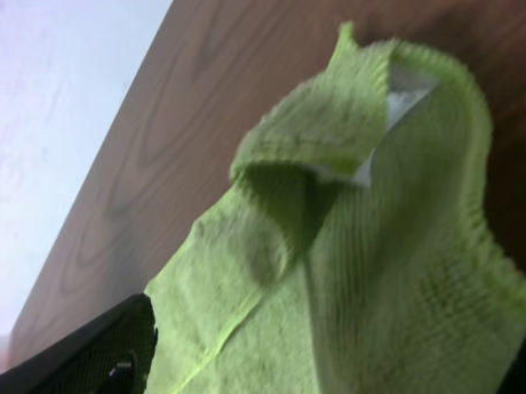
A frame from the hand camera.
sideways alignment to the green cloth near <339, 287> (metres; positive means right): 0.014
